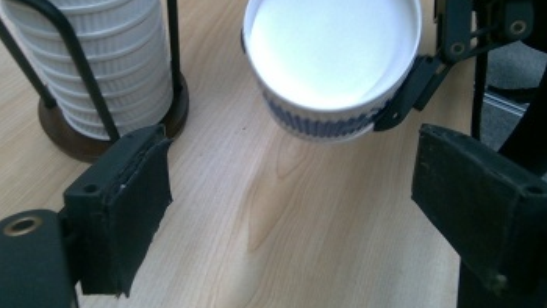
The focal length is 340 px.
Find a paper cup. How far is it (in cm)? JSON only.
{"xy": [333, 19], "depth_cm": 11.5}
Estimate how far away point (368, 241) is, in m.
0.23
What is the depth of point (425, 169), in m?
0.09
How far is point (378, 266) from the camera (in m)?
0.22
